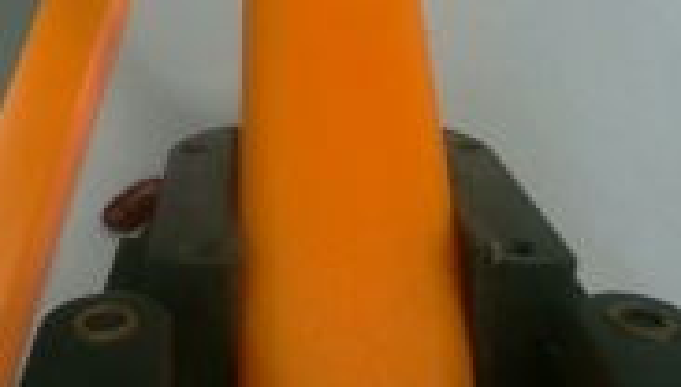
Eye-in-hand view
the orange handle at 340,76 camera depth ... 96mm
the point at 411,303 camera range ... 82mm
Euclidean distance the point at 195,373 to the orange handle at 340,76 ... 38mm
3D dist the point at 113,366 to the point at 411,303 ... 31mm
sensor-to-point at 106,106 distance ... 158mm
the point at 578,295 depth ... 79mm
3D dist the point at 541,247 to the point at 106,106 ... 105mm
